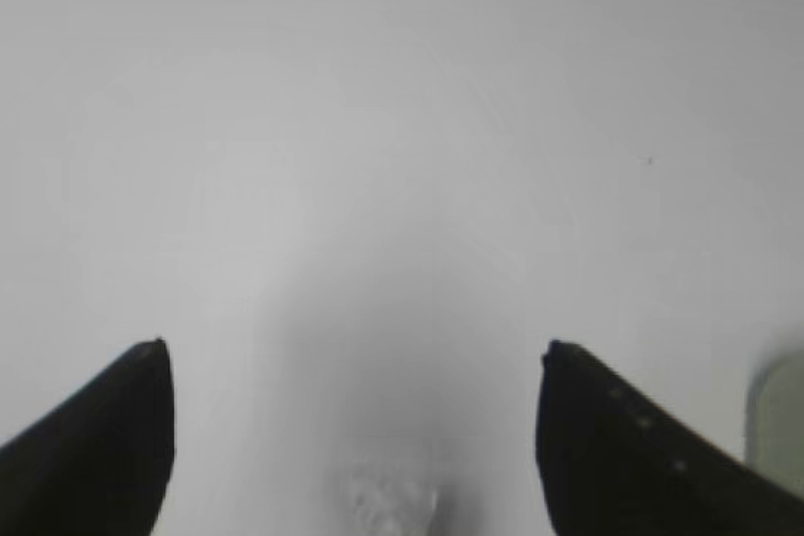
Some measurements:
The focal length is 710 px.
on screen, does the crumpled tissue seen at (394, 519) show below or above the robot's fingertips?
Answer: below
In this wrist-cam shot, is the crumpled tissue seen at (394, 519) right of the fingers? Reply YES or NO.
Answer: YES
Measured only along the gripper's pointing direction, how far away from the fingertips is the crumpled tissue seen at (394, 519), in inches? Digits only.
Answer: 7.0
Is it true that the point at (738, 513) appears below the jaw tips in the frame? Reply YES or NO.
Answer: YES
